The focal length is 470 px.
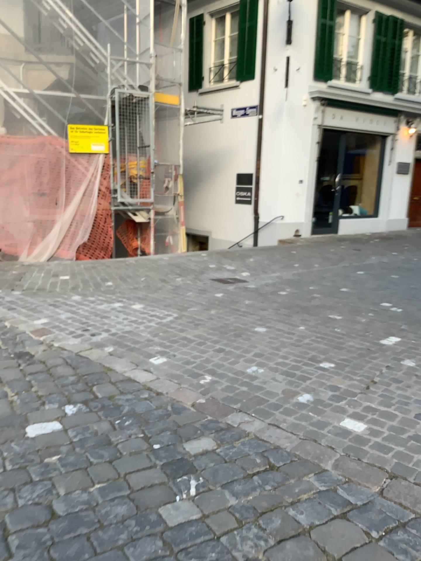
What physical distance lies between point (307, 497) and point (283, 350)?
1.66m

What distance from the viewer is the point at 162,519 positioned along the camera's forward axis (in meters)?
1.70

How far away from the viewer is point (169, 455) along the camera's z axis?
2148mm

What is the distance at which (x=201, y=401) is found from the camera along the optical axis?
2.69 metres

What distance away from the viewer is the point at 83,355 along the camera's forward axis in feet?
11.0

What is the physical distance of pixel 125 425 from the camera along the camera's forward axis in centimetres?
241

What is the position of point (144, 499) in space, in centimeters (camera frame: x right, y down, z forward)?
(-25, 87, 181)

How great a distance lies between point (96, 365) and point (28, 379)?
0.44m

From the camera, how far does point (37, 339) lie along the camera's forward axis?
11.9 ft

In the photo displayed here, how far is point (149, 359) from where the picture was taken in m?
3.30

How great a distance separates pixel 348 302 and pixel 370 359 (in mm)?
1685

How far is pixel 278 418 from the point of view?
8.19ft

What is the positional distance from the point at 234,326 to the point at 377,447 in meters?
1.97

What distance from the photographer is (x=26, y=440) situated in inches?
87.4

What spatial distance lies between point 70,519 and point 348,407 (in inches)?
61.6

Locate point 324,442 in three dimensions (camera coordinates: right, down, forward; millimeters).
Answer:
(553, 810, 2262)

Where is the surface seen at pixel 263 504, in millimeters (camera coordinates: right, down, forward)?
(206, 886, 1813)

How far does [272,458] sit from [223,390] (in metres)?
0.74
